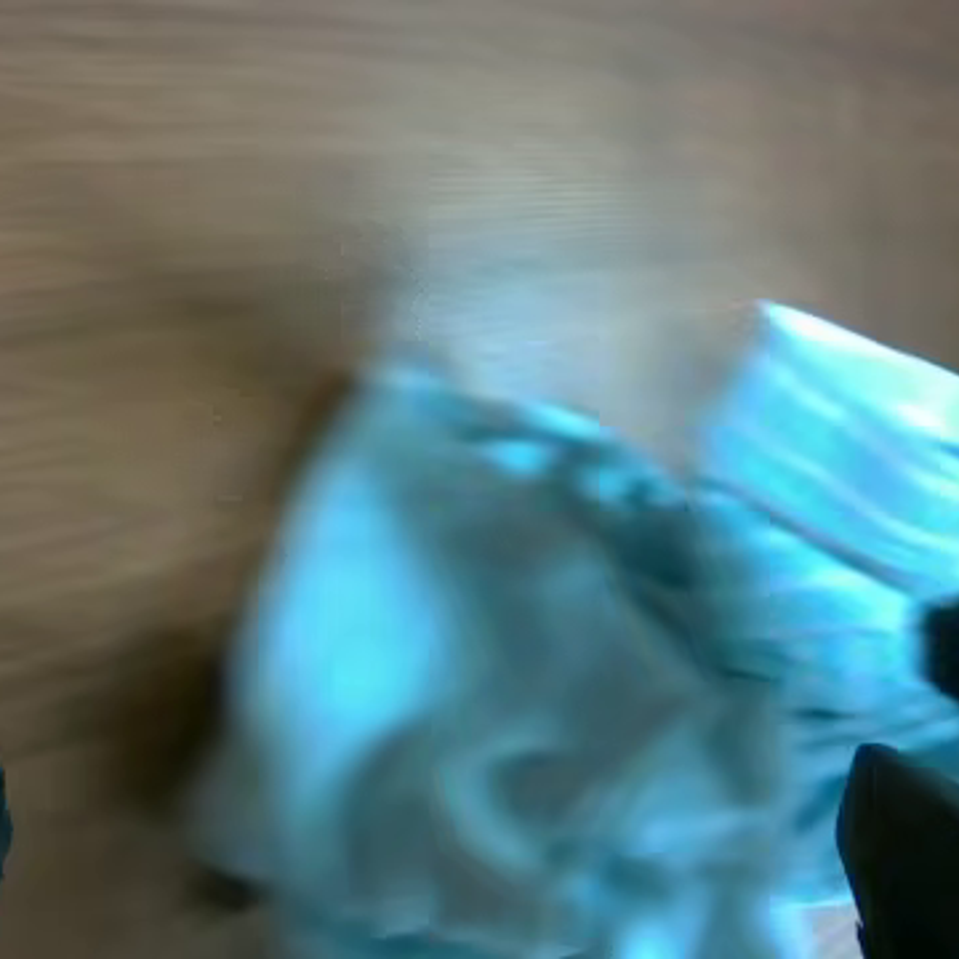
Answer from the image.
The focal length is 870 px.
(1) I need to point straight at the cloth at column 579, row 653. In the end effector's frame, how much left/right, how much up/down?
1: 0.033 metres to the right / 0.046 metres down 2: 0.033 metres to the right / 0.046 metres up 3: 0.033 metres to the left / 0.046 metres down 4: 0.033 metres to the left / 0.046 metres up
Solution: 1
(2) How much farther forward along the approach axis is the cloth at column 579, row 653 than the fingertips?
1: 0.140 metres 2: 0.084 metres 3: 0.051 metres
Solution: 2
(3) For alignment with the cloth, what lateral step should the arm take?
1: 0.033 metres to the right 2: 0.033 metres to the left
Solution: 1
